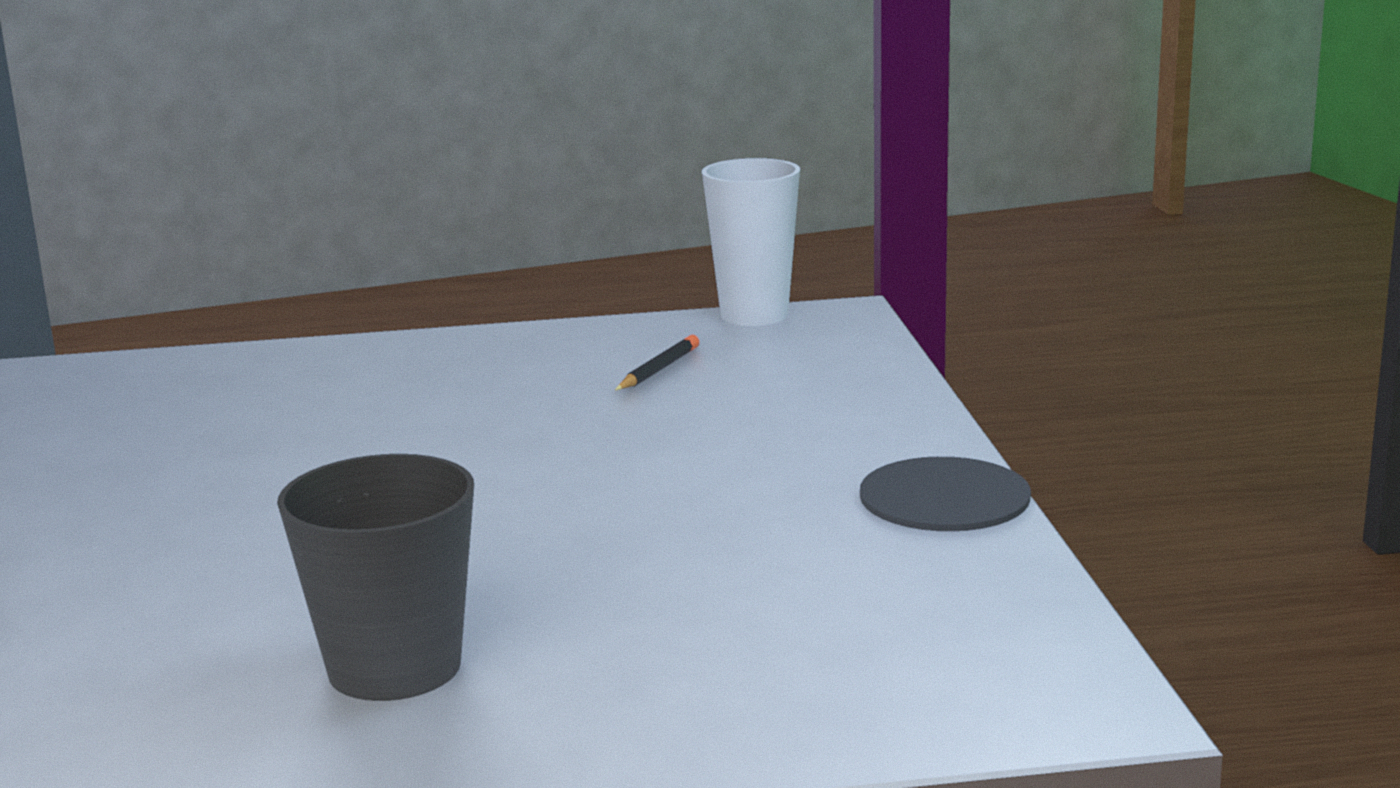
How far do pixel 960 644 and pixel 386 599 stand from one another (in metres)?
0.261

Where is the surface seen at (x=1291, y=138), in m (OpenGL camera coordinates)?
(1.432, 0.618, -4.499)

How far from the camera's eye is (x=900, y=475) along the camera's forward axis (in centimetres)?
102.4

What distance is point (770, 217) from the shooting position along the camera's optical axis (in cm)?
125.3

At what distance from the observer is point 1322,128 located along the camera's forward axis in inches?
176.21

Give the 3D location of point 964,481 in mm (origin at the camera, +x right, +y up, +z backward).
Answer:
(144, -48, -1013)

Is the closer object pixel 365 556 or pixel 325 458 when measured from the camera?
pixel 365 556

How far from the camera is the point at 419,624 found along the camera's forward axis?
2.644 feet

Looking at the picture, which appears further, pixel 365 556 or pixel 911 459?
pixel 911 459

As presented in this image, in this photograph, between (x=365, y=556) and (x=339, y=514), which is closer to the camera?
(x=365, y=556)

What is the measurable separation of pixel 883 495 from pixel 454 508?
0.945 ft

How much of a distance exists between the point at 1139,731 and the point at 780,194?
0.563 metres

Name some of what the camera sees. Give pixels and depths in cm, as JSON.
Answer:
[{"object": "coaster", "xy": [945, 493], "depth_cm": 99.9}]

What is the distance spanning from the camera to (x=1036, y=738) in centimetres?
77.2

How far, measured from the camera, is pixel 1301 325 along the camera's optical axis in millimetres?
3481

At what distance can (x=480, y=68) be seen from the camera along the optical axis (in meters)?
3.830

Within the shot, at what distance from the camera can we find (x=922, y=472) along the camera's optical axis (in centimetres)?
102.7

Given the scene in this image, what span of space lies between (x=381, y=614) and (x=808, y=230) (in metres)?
3.436
